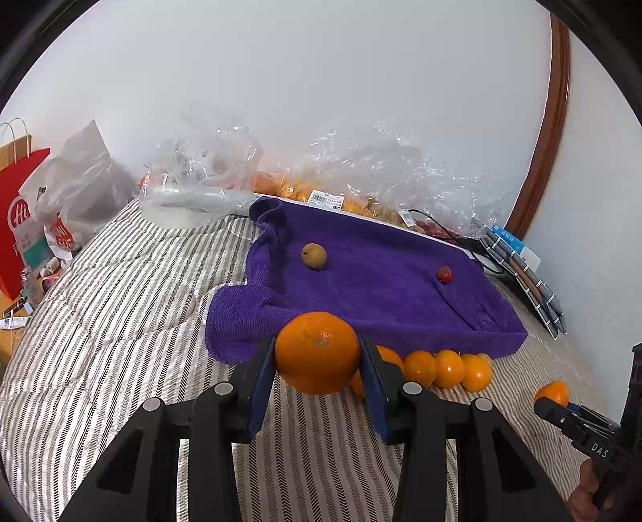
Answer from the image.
Prompt: Locate the orange at <317, 353> first; is the small red fruit at <445, 274> on its left or right side in the image?
Response: Right.

Prompt: Is the small brownish fruit at <314, 256> narrow enough to grasp if the fingers open to 0.04 meters?
Response: Yes.

Prompt: The small brownish fruit at <314, 256> is fixed in place; which horizontal direction should the small red fruit at <445, 274> be shifted to reach it?
Response: Left.

